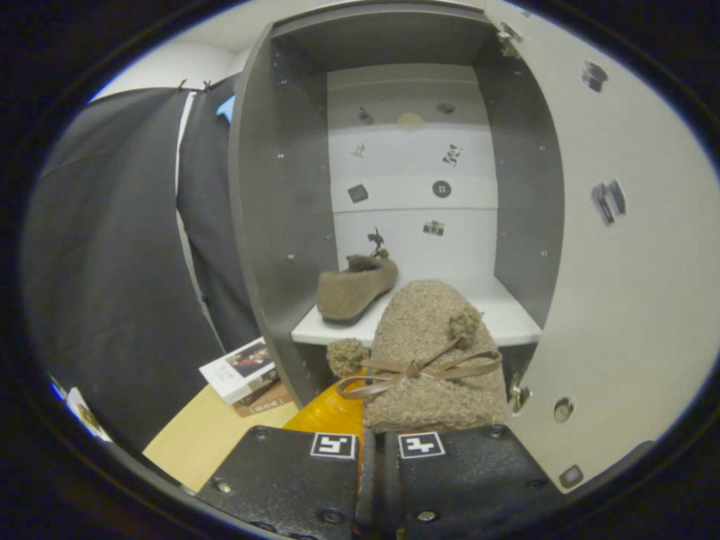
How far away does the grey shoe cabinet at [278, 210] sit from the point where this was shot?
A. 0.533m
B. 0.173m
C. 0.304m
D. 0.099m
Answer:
C
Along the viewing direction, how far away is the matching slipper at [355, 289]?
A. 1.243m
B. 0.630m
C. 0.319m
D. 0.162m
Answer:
C
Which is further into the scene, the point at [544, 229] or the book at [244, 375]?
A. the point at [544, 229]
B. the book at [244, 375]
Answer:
B
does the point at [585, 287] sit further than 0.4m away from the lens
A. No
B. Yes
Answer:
A
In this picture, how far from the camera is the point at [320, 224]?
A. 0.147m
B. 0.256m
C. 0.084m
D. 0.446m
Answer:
D
